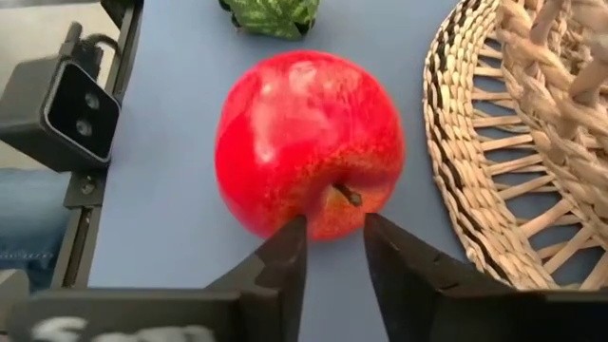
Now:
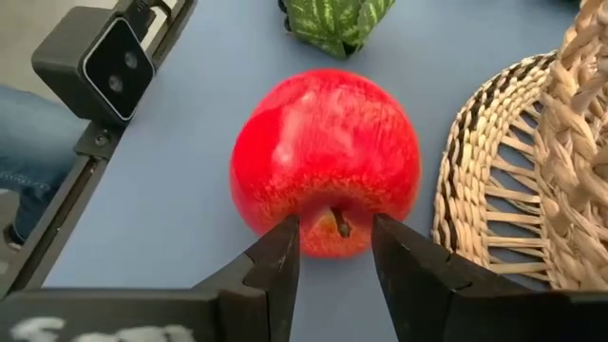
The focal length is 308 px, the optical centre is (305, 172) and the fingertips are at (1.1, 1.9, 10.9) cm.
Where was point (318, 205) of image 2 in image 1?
[320, 189]
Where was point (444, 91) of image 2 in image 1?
[402, 43]
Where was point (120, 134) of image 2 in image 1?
[104, 177]
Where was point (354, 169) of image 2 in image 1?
[339, 140]
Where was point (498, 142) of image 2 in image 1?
[472, 75]
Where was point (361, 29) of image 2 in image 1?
[308, 4]
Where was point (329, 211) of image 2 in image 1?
[333, 189]
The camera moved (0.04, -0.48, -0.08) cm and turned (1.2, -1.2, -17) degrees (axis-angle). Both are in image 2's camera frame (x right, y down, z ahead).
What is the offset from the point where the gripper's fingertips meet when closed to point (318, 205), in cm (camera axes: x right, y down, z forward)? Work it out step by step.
Same point in image 1: (320, 189)
Lens distortion: small
Corrected for the turn = (320, 189) rotated by (-1.2, 1.2, 17) degrees = (320, 200)
Shift in y = 200 - 205 = -5 px, too small to triangulate
Depth ≈ 11.2 cm
Right of the camera = (x - centre x) * depth / focal length = (318 - 305) * 11.2 / 308 = 0.5 cm
Down from the camera = (y - centre y) * depth / focal length = (205 - 172) * 11.2 / 308 = 1.2 cm
Offset = (right, down, depth) - fingertips = (0.5, 1.2, 11.2) - (1.1, 1.9, 10.9) = (-0.6, -0.7, 0.3) cm
Between the fingers? yes
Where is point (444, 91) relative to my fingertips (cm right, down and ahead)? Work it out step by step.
Same point in image 1: (402, 43)
Lens distortion: small
Corrected for the turn = (402, 43) rotated by (-1.2, 1.2, 17) degrees = (441, 84)
Shift in y = 84 - 91 = -7 px, too small to triangulate
Depth ≈ 21.6 cm
Right of the camera = (x - centre x) * depth / focal length = (444 - 305) * 21.6 / 308 = 9.7 cm
Down from the camera = (y - centre y) * depth / focal length = (91 - 172) * 21.6 / 308 = -5.7 cm
Offset = (right, down, depth) - fingertips = (9.7, -5.7, 21.6) - (1.1, 1.9, 10.9) = (8.6, -7.6, 10.7) cm
Between the fingers? no
